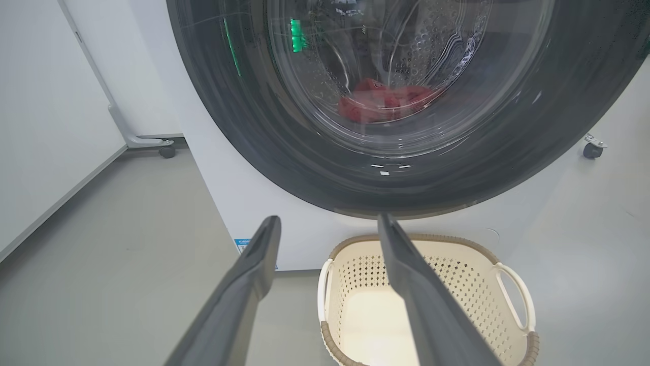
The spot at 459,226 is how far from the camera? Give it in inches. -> 16.8 in
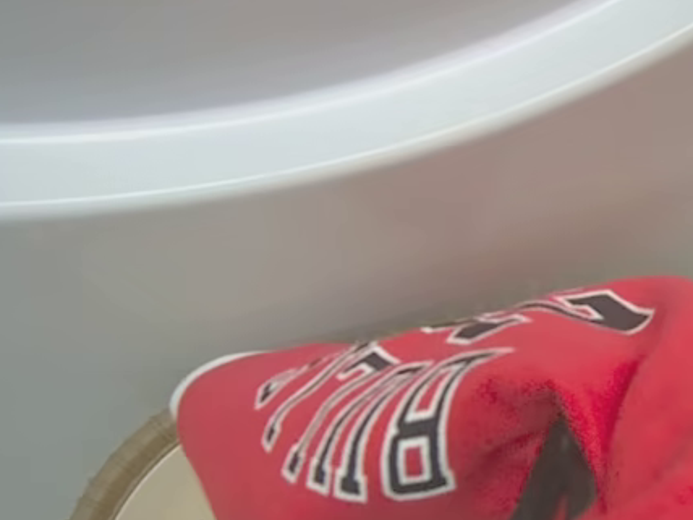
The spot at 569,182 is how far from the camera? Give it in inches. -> 8.5 in
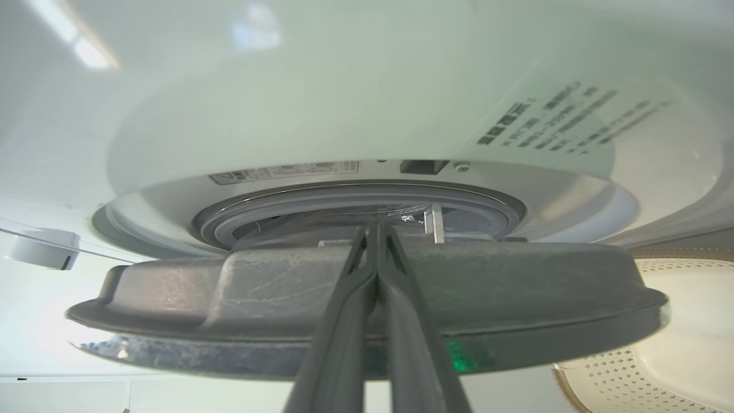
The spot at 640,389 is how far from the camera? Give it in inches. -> 14.6 in
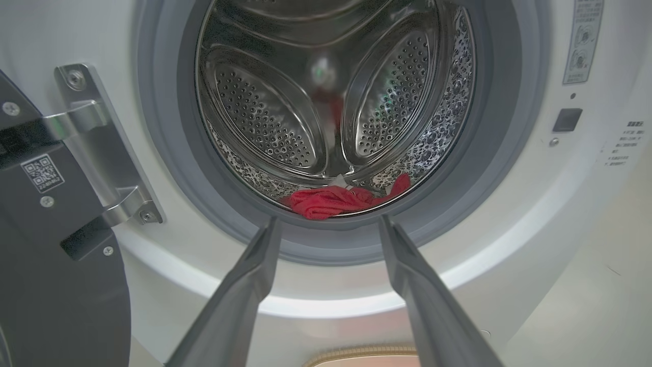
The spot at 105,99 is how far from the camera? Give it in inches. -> 6.7 in
